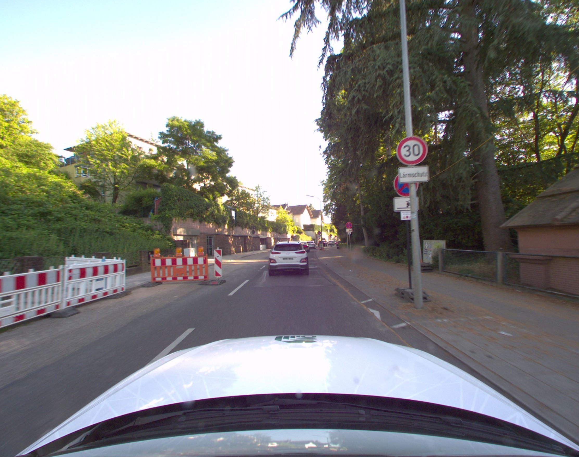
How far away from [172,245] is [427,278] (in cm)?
1764

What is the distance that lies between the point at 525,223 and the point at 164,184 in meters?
21.5

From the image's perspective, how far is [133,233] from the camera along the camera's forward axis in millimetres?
17955

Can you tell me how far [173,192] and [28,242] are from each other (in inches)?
428

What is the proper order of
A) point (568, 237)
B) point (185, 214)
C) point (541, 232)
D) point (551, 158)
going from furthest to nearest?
point (185, 214)
point (551, 158)
point (541, 232)
point (568, 237)

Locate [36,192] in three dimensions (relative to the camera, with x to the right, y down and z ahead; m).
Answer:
(-17.02, -2.38, 17.35)

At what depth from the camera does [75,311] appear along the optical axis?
19.2 feet

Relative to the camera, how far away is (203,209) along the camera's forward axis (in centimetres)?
2459

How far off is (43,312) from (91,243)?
372 inches

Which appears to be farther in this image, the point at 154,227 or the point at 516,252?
the point at 154,227

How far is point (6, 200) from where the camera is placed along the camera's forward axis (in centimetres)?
1349

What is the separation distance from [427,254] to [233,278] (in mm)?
8175

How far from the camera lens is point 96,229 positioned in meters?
14.6

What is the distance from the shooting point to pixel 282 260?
34.8 feet

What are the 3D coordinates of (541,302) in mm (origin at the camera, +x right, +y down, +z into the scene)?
(5051, 1458, 4957)

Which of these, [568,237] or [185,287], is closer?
[568,237]

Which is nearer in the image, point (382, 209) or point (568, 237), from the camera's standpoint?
point (568, 237)

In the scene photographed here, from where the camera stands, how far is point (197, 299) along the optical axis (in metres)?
6.84

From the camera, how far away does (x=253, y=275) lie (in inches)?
450

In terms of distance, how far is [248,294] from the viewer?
721 cm

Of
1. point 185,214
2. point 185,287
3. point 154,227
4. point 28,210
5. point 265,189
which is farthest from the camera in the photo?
point 265,189

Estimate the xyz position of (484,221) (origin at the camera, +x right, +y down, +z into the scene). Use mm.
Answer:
(7663, -245, 9887)

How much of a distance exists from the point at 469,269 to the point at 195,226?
2143 cm
